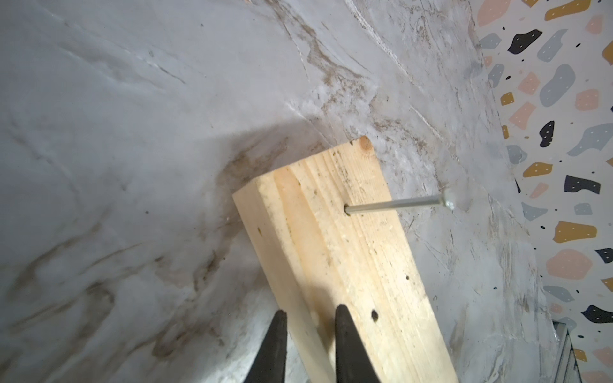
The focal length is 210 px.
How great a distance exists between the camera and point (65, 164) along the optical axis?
85 millimetres

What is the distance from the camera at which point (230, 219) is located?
115mm

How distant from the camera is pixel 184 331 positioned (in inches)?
3.85

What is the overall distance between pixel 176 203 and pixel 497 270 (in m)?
0.388

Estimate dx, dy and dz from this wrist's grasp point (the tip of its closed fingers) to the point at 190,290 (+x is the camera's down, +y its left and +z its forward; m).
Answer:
(-0.010, 0.053, 0.006)

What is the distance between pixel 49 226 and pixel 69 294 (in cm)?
2.5

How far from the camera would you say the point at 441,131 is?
0.263 meters

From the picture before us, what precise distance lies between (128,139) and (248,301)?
9.3 centimetres

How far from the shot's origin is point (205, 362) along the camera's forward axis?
3.96 inches

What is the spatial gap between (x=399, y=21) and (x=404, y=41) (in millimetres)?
23

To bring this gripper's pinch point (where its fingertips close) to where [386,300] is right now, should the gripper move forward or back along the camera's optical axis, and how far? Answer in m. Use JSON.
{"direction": "forward", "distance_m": 0.019}

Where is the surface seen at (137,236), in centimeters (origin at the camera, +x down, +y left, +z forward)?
(1.5, 7.2, 9.4)

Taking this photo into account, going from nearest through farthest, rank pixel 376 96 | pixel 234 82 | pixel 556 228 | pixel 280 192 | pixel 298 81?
pixel 280 192 → pixel 234 82 → pixel 298 81 → pixel 376 96 → pixel 556 228

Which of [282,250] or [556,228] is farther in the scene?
[556,228]

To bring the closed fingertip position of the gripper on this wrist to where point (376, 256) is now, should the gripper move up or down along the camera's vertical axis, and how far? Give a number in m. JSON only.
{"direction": "up", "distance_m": 0.022}

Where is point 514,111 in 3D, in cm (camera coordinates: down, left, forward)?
(-16.2, -41.8, 42.4)

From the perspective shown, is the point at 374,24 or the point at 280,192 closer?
the point at 280,192

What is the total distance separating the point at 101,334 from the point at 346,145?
0.430 feet

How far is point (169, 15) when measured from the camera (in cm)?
11.3

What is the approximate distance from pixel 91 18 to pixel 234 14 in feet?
0.235

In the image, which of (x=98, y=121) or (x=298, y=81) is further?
(x=298, y=81)

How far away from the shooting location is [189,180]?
0.352ft

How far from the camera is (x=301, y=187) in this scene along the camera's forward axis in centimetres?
9.6

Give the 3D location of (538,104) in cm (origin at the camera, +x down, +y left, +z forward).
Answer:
(-16.5, -43.6, 39.8)

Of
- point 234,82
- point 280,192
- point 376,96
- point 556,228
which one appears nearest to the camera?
point 280,192

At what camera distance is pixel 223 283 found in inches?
4.29

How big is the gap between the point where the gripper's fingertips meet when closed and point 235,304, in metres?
0.038
